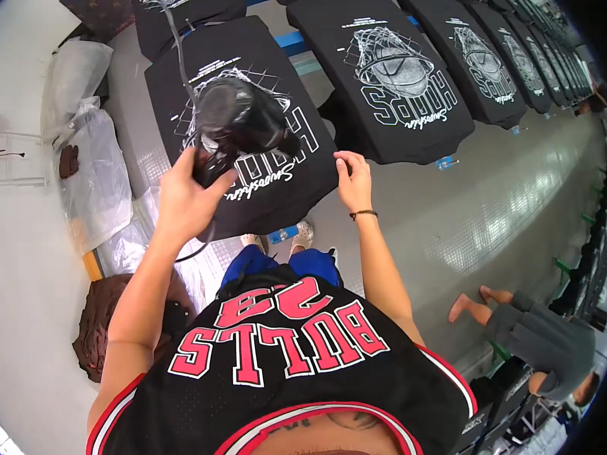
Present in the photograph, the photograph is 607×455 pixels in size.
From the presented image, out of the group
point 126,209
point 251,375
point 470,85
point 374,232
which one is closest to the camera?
point 251,375

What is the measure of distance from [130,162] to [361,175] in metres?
1.646

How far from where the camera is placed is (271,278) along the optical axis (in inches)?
21.49

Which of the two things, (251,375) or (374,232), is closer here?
(251,375)

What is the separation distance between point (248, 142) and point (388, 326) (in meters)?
0.308

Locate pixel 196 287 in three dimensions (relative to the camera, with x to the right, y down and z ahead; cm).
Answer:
(-68.4, 39.0, 136.1)

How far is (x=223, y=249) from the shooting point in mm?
1388

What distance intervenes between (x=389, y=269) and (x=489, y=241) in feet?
5.814

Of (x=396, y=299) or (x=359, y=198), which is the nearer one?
(x=396, y=299)

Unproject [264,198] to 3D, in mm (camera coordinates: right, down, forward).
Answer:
(-92, -71, 553)

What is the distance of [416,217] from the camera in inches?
58.17

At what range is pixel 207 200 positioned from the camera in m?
0.265

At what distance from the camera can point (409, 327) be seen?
0.341m

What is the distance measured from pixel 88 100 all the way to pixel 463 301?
10.295ft

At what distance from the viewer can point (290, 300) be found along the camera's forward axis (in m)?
0.356

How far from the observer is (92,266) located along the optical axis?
3.749ft

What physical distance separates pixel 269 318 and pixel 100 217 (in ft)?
5.183

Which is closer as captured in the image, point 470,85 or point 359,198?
point 359,198

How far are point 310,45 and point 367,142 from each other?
1.194 ft

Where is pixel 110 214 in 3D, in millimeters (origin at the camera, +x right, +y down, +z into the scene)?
(-1261, -88, 1145)

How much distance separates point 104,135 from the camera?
1.108m

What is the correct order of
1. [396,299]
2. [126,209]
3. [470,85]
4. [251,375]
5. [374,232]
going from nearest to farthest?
[251,375]
[396,299]
[374,232]
[470,85]
[126,209]

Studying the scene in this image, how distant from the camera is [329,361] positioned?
207 millimetres
